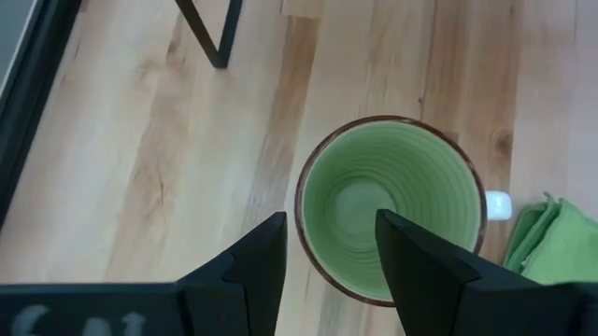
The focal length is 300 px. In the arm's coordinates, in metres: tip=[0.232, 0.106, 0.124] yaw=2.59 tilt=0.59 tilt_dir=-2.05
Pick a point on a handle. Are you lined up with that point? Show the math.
Handle: at (499, 205)
Going straight down, the gripper lands at: (323, 234)
Gap right in the picture ~ 0.136 m
Gap up in the picture ~ 0.021 m
Picture right, in the arm's axes = (cos(yaw), sin(yaw)) = (cos(2.59), sin(2.59)) = (-0.852, 0.524)
Picture up, in the arm's axes = (-sin(yaw), cos(yaw)) = (-0.524, -0.852)
Move = gap right * picture right + gap up * picture up = 0.136 * (-0.852, 0.524) + 0.021 * (-0.524, -0.852) = (-0.127, 0.053) m
Target = tip + move = (0.232, 0.106) + (-0.127, 0.053) = (0.105, 0.159) m
Distance to move = sqrt((-0.127)**2 + 0.053**2) = 0.138 m
Lined up (within 0.02 m)? 0.138 >= 0.02, so no
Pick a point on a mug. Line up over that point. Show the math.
Mug: at (395, 163)
Going straight down, the gripper lands at: (323, 234)
Gap right in the picture ~ 0.047 m
Gap up in the picture ~ 0.044 m
Picture right, in the arm's axes = (cos(yaw), sin(yaw)) = (cos(2.59), sin(2.59)) = (-0.852, 0.524)
Picture up, in the arm's axes = (-sin(yaw), cos(yaw)) = (-0.524, -0.852)
Move = gap right * picture right + gap up * picture up = 0.047 * (-0.852, 0.524) + 0.044 * (-0.524, -0.852) = (-0.063, -0.013) m
Target = tip + move = (0.232, 0.106) + (-0.063, -0.013) = (0.169, 0.093) m
Distance to move = sqrt((-0.063)**2 + (-0.013)**2) = 0.064 m
Lined up to begin with (within 0.02 m)? 0.064 >= 0.02, so no
